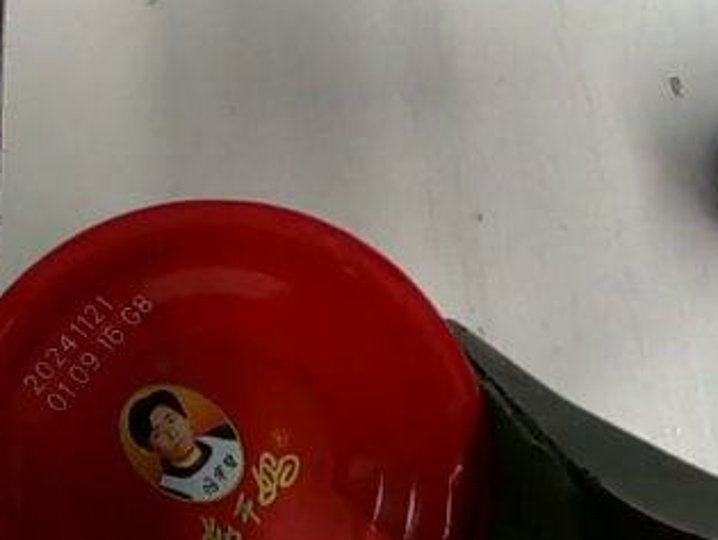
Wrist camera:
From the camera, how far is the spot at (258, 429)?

4.0 inches

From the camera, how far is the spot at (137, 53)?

10.4 inches

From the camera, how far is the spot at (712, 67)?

11.4 inches

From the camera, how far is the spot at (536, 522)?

3.8 inches

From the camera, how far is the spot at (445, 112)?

10.7 inches

